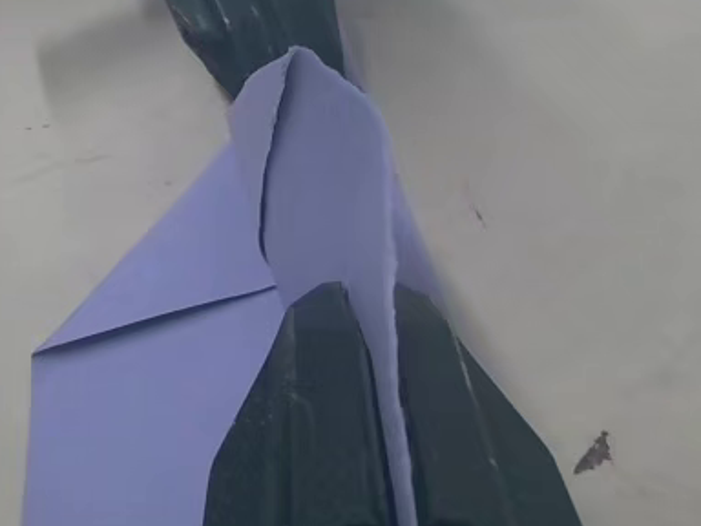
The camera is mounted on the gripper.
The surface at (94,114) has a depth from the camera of 16.2cm.
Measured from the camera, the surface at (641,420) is 10.4cm away.
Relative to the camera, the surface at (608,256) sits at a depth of 12.0cm.
